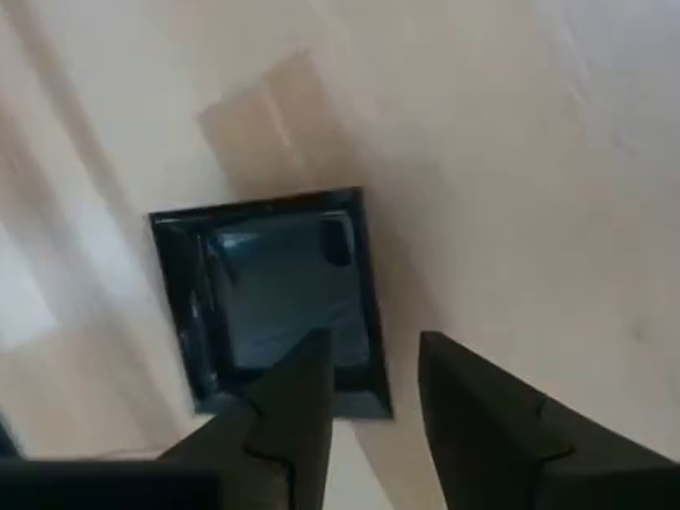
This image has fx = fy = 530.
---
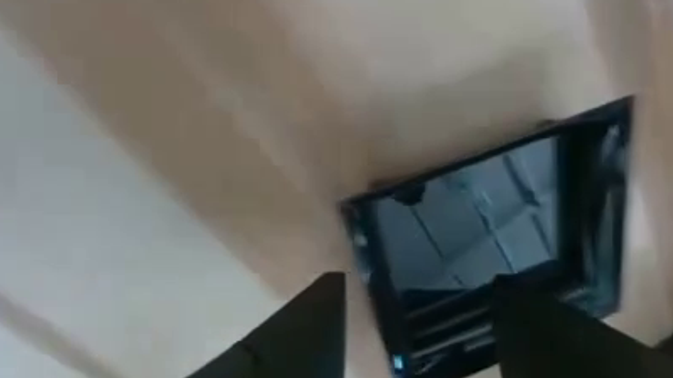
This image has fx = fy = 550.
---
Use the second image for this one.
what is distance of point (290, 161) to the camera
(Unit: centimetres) 11.2
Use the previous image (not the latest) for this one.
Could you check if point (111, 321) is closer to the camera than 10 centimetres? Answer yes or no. No
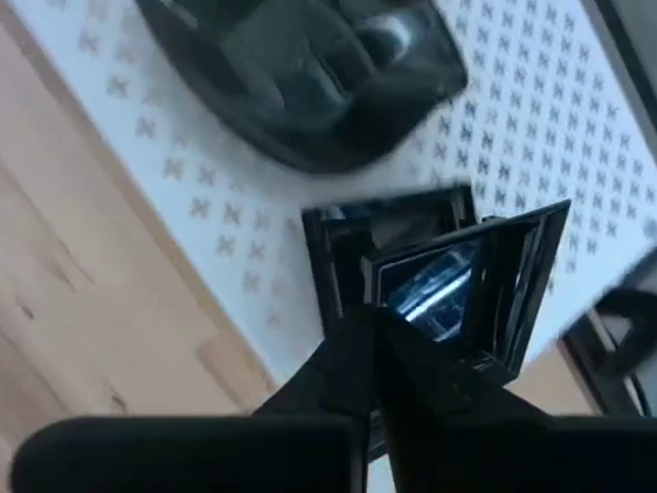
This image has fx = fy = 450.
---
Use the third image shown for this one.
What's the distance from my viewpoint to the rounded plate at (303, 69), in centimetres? 16.0
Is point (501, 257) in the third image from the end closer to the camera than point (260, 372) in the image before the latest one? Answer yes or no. No
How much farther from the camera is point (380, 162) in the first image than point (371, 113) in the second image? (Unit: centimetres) 3.0
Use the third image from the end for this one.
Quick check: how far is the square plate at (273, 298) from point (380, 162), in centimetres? 4.8
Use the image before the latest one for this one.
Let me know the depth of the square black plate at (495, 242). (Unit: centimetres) 13.3
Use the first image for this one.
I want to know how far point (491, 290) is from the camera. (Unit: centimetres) 14.2
